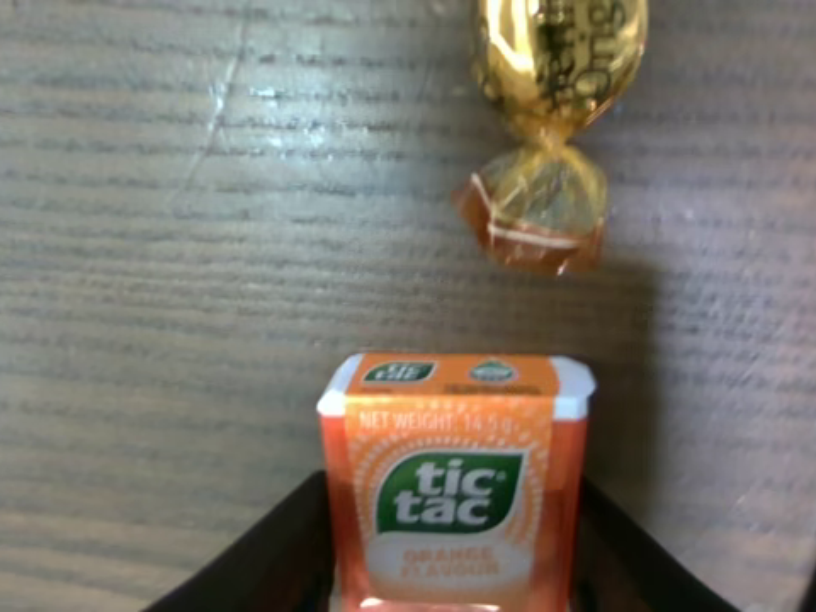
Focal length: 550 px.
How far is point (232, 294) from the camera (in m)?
0.088
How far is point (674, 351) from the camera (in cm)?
8.6
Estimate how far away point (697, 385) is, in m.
0.087
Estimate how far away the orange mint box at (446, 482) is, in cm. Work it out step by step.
Physical size: about 3.5 cm
Opposite edges: (330, 482), (578, 482)
Apparent size = 578 - 330 = 248 px
Distance = focal length * physical size / apparent size = 550 * 3.5 / 248 = 7.8 cm
